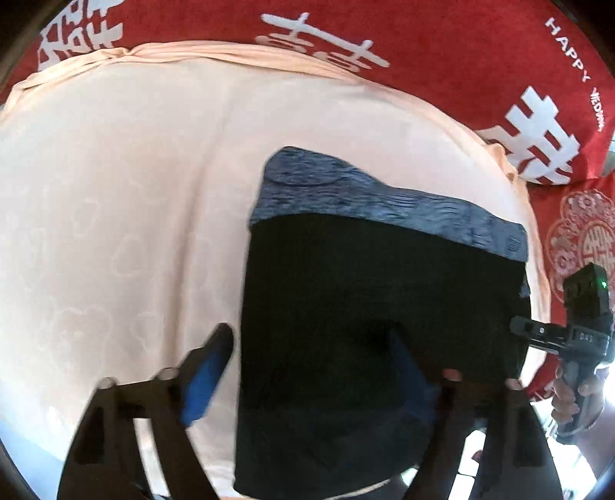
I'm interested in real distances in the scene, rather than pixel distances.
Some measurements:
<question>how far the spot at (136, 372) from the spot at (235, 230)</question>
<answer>Approx. 13.5 cm</answer>
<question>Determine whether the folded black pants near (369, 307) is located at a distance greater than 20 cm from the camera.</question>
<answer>No</answer>
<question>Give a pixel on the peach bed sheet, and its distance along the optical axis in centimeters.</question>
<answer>(115, 192), 13.5 cm</answer>
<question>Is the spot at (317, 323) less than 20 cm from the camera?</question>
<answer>Yes</answer>
